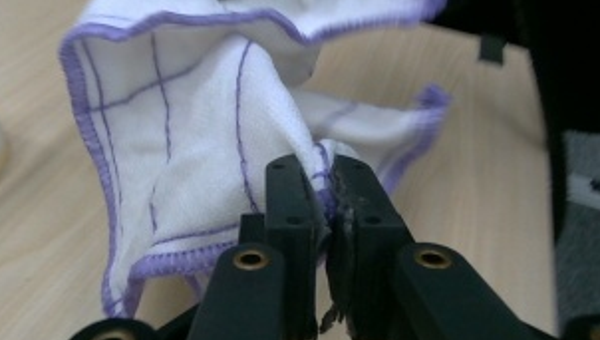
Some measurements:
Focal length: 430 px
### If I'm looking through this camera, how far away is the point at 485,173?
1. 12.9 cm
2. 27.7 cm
2

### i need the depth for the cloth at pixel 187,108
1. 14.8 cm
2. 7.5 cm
1

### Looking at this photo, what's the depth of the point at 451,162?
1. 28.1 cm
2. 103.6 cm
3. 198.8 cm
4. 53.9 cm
1

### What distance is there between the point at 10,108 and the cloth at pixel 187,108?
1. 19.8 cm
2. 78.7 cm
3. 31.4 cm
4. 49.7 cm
1

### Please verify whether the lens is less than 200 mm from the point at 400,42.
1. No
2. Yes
1

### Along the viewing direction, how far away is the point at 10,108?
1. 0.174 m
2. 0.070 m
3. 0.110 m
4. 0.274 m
4

